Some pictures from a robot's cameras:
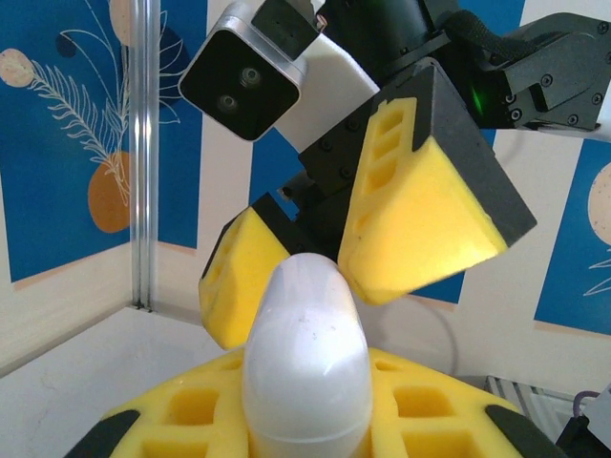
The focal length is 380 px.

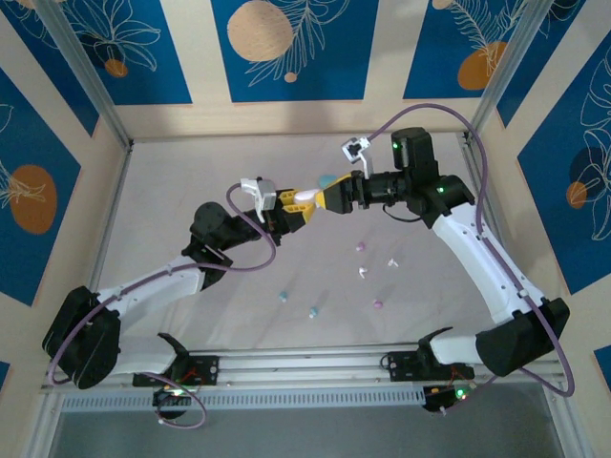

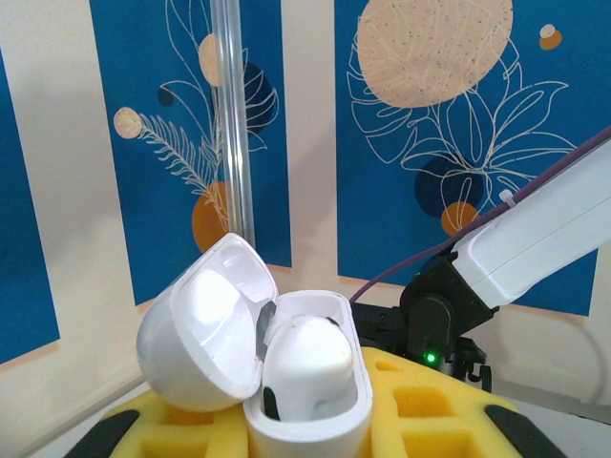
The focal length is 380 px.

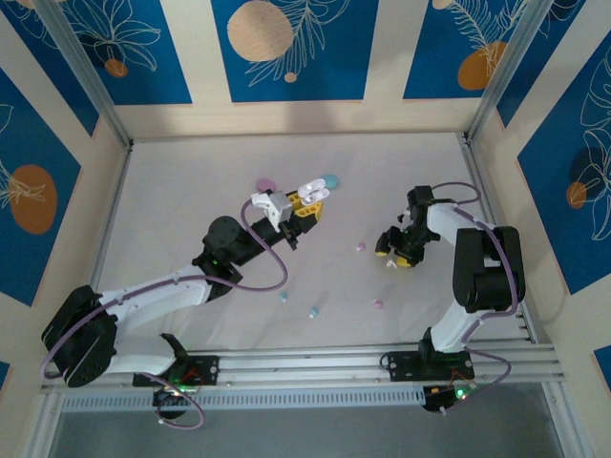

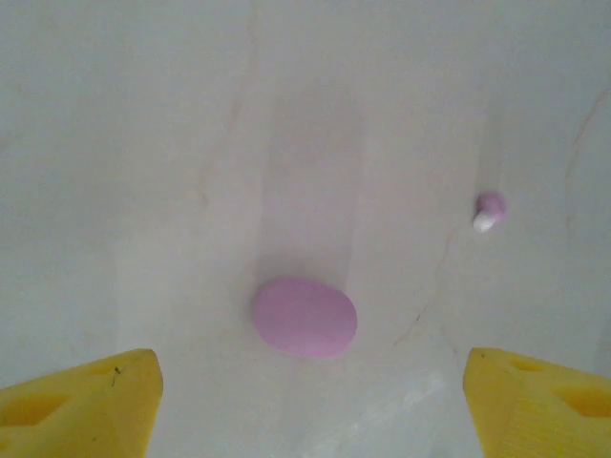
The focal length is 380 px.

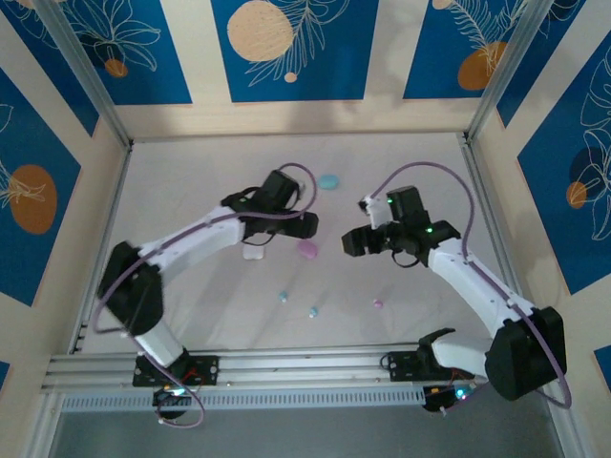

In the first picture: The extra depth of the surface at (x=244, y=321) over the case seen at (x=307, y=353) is 89 millimeters.
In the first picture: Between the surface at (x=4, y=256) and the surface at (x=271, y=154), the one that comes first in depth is the surface at (x=4, y=256).
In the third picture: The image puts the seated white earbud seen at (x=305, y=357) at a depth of 59 millimeters.
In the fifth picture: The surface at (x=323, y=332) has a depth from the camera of 215 millimeters.
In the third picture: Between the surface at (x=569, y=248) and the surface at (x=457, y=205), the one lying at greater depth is the surface at (x=457, y=205).
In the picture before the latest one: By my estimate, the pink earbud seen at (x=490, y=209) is 256 millimeters from the camera.
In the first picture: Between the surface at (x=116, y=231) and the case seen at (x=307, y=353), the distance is 797 millimeters.
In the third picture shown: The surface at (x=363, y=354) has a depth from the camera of 80 millimeters.
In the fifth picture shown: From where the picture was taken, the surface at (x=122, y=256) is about 211 millimeters away.
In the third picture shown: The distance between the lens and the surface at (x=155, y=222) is 671 millimeters.
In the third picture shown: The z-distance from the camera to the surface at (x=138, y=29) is 615 millimeters.
